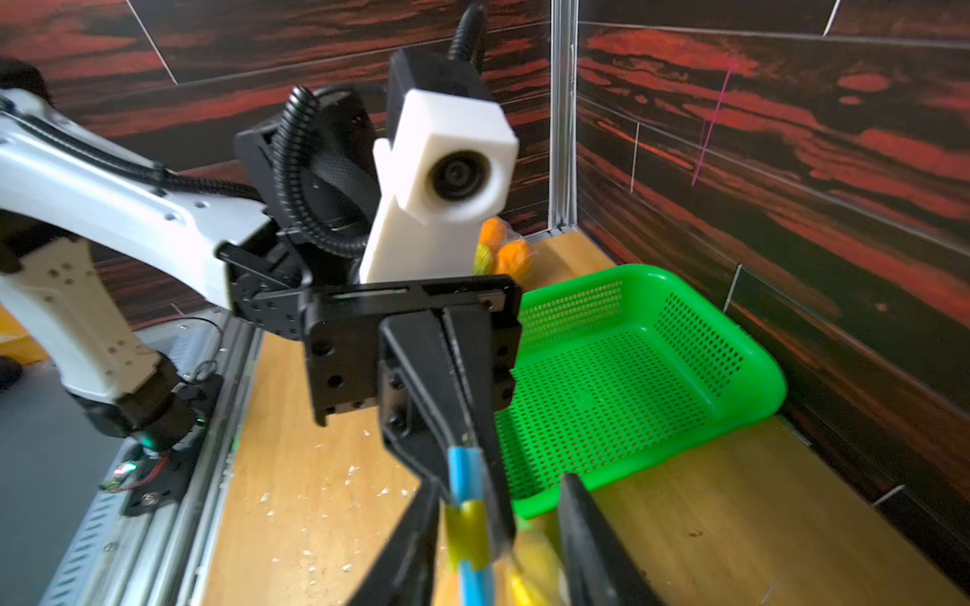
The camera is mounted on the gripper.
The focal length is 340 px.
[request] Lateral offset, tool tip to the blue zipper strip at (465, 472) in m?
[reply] 0.008 meters left
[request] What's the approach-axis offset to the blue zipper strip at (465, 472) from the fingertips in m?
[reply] approx. 0.007 meters
